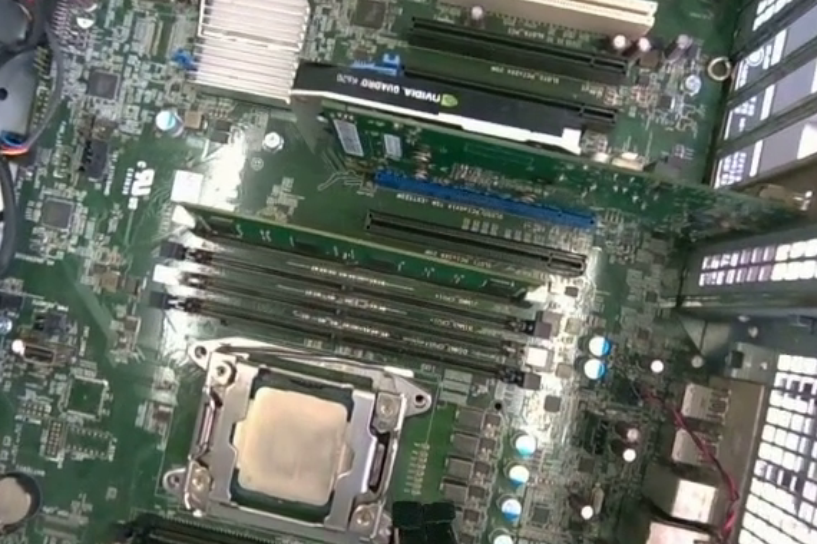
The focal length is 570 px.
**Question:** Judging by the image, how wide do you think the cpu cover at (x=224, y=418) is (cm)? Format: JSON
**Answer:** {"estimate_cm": 8.2}

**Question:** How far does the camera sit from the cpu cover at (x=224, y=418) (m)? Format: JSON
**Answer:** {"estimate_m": 0.232}

